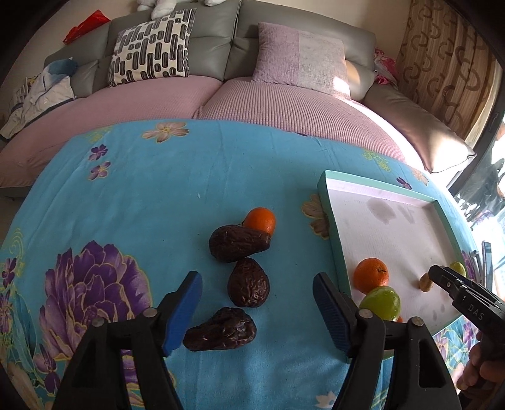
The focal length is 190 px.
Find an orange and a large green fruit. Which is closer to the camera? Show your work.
Orange: at (260, 218), depth ~ 18.5 cm
Large green fruit: at (383, 301), depth ~ 12.3 cm
Comparison: 12.3 < 18.5
Answer: large green fruit
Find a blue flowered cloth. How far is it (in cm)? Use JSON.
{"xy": [113, 225], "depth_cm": 18.1}
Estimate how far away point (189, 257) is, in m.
0.178
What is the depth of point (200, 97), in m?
0.512
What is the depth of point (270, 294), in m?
0.169
